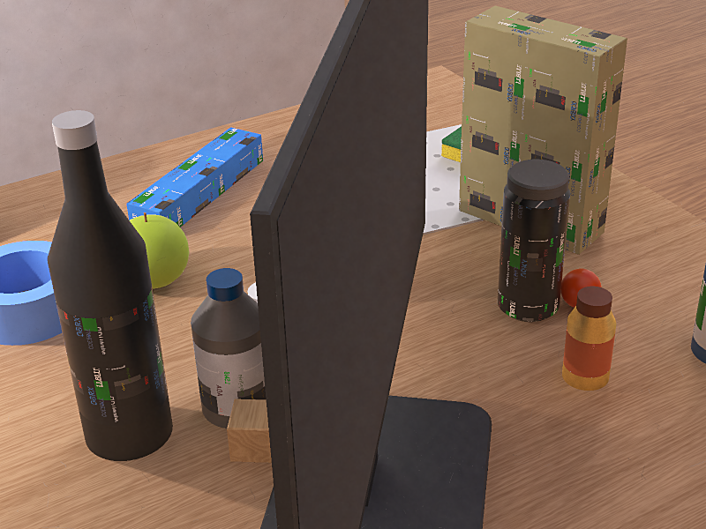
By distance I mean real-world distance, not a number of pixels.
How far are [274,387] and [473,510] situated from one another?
0.441 m

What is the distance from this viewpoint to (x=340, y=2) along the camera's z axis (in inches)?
71.84

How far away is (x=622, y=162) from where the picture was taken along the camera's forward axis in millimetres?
2746

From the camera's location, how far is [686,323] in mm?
1085

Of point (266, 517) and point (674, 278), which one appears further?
point (674, 278)

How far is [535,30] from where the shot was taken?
1116 mm

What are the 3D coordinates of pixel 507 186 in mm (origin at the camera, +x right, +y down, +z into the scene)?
(143, -72, 1032)

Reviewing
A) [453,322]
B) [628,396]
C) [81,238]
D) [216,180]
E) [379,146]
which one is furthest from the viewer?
[216,180]

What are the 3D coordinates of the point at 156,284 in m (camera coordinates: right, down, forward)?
(-0.199, 0.020, 1.131)

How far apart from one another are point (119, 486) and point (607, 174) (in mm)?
593

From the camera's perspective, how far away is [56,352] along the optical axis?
1.070m

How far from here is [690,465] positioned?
0.922 m

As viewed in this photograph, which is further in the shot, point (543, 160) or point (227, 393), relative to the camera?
point (543, 160)

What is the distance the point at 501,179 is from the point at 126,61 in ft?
2.369

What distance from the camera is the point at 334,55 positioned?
551 mm

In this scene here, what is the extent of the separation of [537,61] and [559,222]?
0.181 metres

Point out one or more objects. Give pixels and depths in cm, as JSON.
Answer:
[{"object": "bottle", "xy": [227, 346], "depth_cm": 92.3}, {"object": "block", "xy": [249, 431], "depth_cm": 91.7}]

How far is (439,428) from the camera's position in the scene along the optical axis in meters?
0.952
